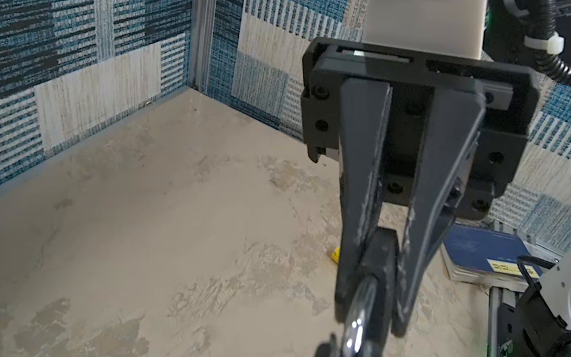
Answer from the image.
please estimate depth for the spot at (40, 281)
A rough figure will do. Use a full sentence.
The range from the camera to the spot at (40, 281) is 554 mm.
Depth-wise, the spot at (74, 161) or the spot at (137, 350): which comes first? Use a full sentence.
In the comparison between the spot at (74, 161) and the spot at (137, 350), the closer to the camera is the spot at (137, 350).
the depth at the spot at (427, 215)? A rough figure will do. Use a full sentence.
In camera coordinates, the spot at (427, 215) has a depth of 137 mm.
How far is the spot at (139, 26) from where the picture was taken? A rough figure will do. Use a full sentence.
The distance from the camera to the spot at (139, 26) is 772 mm.
